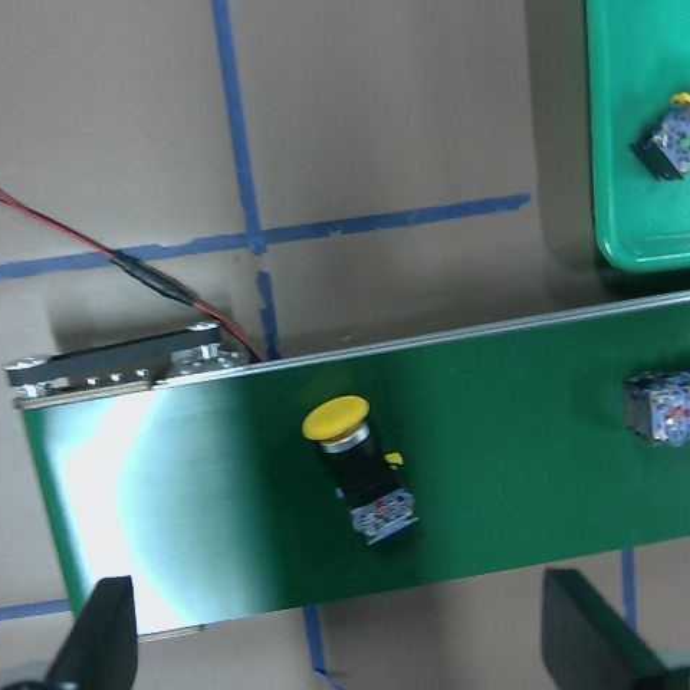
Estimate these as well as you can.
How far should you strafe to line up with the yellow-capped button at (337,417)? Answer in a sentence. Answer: To be in line with the yellow-capped button at (337,417), the fingertips should slide 18 millimetres right.
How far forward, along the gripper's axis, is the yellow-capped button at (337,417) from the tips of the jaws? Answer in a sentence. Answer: For the fingertips to be even with the yellow-capped button at (337,417), the arm must advance 222 millimetres.
